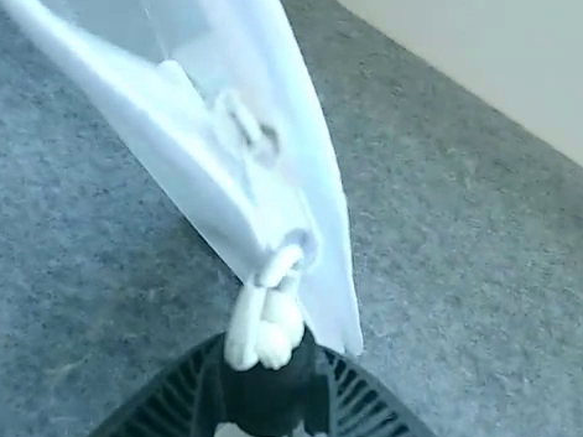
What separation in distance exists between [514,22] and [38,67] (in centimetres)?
34.3

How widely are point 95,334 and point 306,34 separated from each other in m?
0.321

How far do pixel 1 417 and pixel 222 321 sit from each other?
9.8 cm

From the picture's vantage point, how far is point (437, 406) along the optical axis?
0.265 meters

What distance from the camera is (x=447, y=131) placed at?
1.414ft

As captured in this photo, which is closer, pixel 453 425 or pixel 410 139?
pixel 453 425

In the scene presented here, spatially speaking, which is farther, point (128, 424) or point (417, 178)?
point (417, 178)

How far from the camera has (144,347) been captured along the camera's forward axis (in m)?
0.247

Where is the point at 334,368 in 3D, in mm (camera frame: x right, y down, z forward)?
(9, 31, 112)

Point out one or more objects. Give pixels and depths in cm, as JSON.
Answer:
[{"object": "pale wall", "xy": [536, 48], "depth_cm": 43.5}]

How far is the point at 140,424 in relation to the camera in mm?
93

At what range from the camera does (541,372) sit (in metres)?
0.297

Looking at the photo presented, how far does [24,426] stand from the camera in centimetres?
21.2

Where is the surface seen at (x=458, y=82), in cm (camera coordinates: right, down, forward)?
(14.4, -11.7, 48.7)

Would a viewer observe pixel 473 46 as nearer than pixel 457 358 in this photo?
No

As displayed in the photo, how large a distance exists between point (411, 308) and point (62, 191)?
19.5cm

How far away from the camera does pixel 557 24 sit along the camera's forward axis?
418 millimetres

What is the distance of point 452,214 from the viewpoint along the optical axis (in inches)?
14.41
